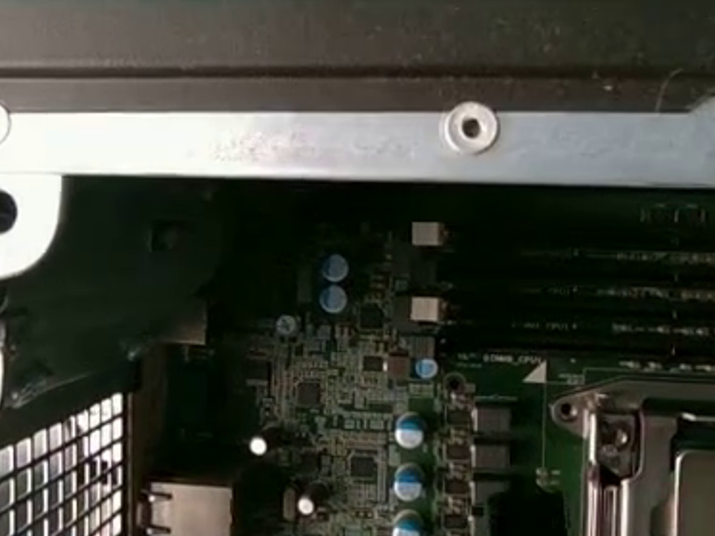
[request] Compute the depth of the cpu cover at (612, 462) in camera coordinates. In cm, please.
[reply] 21.4
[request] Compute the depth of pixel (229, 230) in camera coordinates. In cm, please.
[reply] 18.8
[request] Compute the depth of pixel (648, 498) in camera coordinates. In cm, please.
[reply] 21.0
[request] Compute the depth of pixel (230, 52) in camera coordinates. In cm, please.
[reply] 7.3
